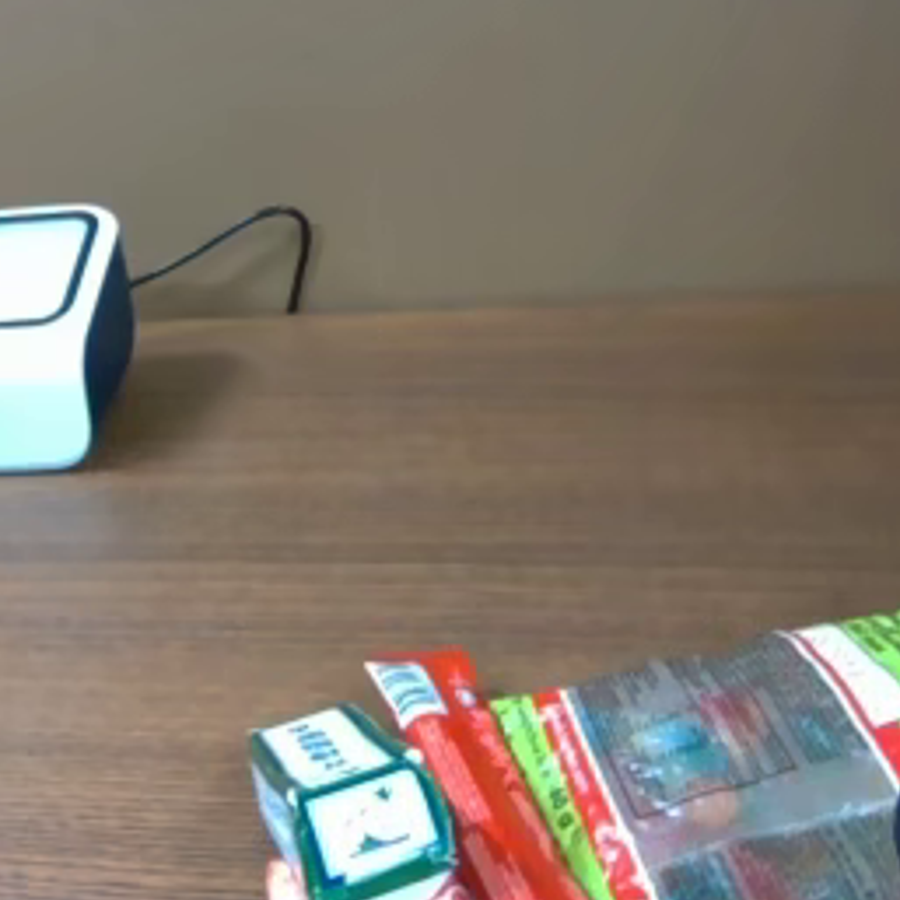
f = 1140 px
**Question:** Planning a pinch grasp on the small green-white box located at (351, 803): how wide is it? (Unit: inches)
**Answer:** 1.6

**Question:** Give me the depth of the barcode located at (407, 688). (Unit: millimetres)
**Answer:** 330

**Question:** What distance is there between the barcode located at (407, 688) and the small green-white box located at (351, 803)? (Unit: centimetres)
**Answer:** 6.0

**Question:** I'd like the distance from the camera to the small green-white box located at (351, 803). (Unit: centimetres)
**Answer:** 27.4

